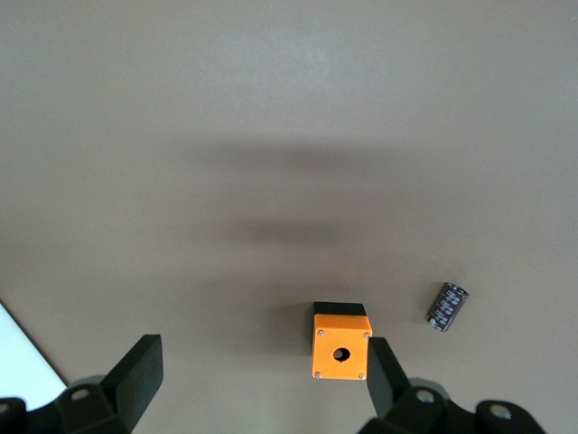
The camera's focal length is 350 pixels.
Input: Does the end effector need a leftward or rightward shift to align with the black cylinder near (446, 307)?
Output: right
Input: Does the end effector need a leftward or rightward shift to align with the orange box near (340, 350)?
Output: right
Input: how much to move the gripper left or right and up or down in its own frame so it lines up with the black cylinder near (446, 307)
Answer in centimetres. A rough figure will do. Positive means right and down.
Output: [22, 10]
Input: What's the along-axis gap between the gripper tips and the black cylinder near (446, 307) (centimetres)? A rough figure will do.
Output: 29
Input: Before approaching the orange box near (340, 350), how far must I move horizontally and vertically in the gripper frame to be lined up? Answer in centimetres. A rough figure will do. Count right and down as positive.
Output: [8, 15]
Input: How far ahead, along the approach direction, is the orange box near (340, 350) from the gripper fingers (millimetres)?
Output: 280
